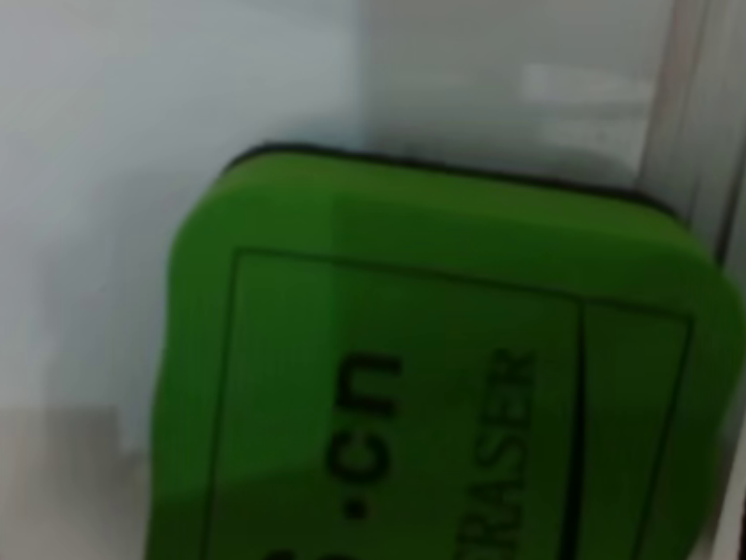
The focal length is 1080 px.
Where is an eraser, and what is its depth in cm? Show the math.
Location: (439, 441)
Edges: (151, 413), (717, 447)
Apparent span = √((717 − 151)² + (447 − 413)²) = 567 px
Physical span ≈ 6.1 cm
Distance from the camera = focal length × physical span / apparent span = 1080 × 6.1 / 567 = 11.6 cm
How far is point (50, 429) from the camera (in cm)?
15.3
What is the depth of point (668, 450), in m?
0.117
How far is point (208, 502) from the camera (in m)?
0.123
